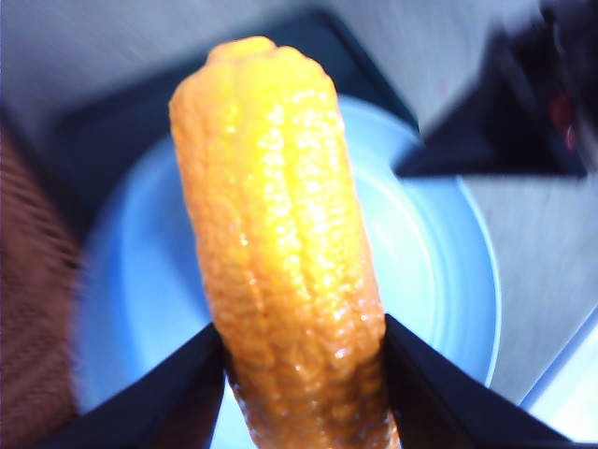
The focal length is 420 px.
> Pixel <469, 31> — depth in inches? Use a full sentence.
The depth of pixel <469, 31> is 17.7 inches.
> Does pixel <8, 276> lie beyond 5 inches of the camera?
Yes
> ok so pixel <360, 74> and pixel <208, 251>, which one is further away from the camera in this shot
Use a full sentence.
Of pixel <360, 74> and pixel <208, 251>, the one farther from the camera is pixel <360, 74>.
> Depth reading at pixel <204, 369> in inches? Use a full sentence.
The depth of pixel <204, 369> is 3.8 inches.
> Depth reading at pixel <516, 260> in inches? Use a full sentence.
Along the camera's viewing axis, pixel <516, 260> is 15.1 inches out.
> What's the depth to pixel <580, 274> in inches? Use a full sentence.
Relative to the camera, pixel <580, 274> sits at a depth of 15.9 inches.
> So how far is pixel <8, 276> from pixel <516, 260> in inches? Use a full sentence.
Taking depth into account, pixel <8, 276> and pixel <516, 260> are 15.4 inches apart.
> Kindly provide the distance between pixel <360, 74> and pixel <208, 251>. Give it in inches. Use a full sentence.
A string stretched from pixel <360, 74> to pixel <208, 251> would measure 13.2 inches.
